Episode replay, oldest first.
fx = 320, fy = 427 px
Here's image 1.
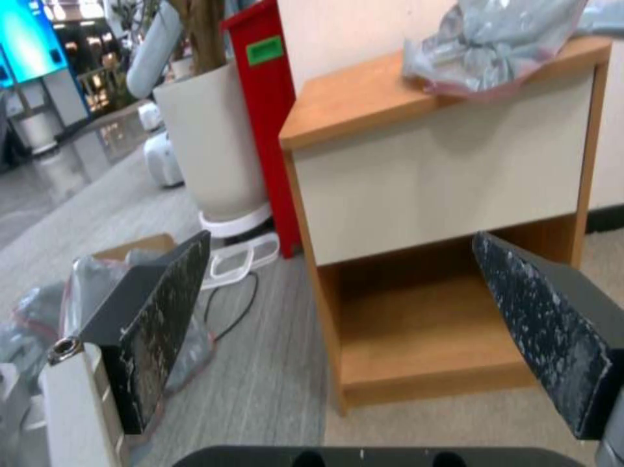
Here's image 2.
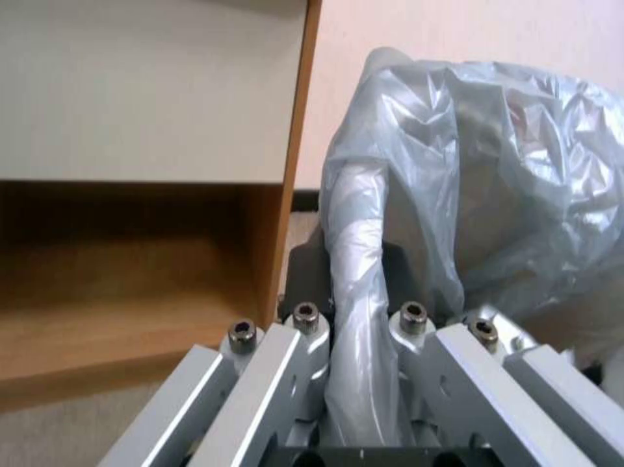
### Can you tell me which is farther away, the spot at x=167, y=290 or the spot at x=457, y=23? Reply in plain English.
In this photo, of the spot at x=167, y=290 and the spot at x=457, y=23, the more distant one is the spot at x=457, y=23.

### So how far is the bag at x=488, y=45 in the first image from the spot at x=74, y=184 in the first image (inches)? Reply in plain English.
The distance separating the bag at x=488, y=45 in the first image and the spot at x=74, y=184 in the first image is roughly 140.4 in.

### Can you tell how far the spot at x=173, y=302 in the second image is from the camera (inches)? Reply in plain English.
The spot at x=173, y=302 in the second image has a depth from the camera of 19.4 in.

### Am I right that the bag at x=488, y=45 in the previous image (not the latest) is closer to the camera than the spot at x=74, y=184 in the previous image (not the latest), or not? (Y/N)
Y

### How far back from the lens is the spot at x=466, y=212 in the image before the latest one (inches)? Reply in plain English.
Looking through the camera, the spot at x=466, y=212 in the image before the latest one is about 17.2 in away.

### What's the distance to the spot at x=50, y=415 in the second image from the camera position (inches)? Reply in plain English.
The distance between the lens and the spot at x=50, y=415 in the second image is 16.5 in.

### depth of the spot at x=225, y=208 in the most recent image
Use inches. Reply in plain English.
From where the picture was taken, the spot at x=225, y=208 in the most recent image is about 26.6 in away.

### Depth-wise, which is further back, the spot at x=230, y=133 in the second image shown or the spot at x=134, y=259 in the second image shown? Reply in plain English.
Between the spot at x=230, y=133 in the second image shown and the spot at x=134, y=259 in the second image shown, the one lying at greater depth is the spot at x=134, y=259 in the second image shown.

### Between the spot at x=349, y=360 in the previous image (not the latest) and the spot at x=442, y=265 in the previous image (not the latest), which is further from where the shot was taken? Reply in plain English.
Between the spot at x=442, y=265 in the previous image (not the latest) and the spot at x=349, y=360 in the previous image (not the latest), the greater distance from the camera belongs to the spot at x=442, y=265 in the previous image (not the latest).

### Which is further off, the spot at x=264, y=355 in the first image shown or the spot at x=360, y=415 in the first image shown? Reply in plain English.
Comparing the spot at x=264, y=355 in the first image shown with the spot at x=360, y=415 in the first image shown, the object at greater depth is the spot at x=264, y=355 in the first image shown.

